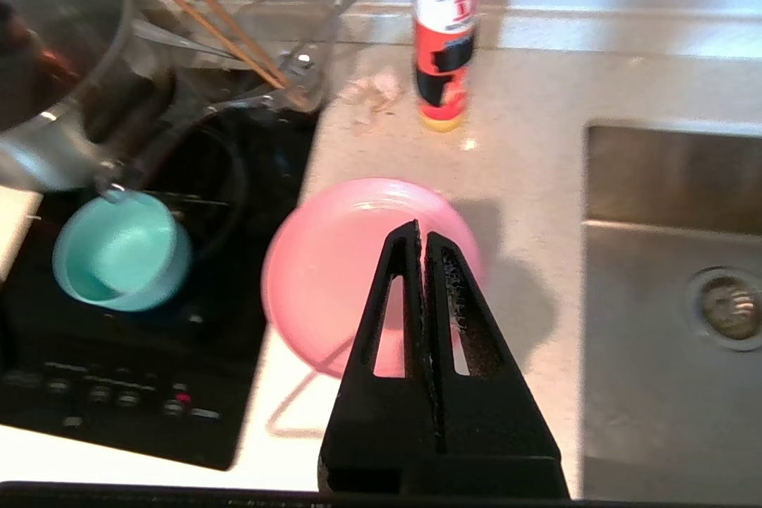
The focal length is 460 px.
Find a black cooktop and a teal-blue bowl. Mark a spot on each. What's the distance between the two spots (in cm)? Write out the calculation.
Black cooktop: at (132, 318), depth ≈ 45.8 cm
Teal-blue bowl: at (121, 259), depth ≈ 46.6 cm
Gap across the image ≈ 6.1 cm
Depth gap = 46.6 - 45.8 = 0.8 cm
Total distance = √(gap across the image² + depth gap²) = √(6.1² + 0.8²) = 6.2 cm
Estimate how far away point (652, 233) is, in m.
0.662
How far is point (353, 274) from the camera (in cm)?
45.0
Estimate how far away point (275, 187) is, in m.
0.497
